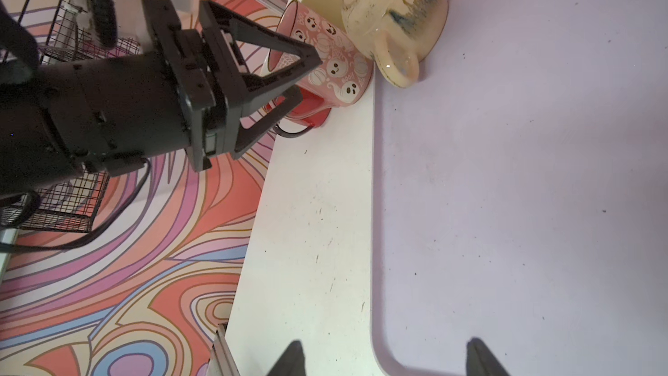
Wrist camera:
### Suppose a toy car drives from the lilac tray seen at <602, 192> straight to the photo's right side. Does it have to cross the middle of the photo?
no

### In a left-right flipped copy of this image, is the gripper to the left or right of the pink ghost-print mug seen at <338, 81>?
left

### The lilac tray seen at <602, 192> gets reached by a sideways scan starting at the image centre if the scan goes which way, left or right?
right

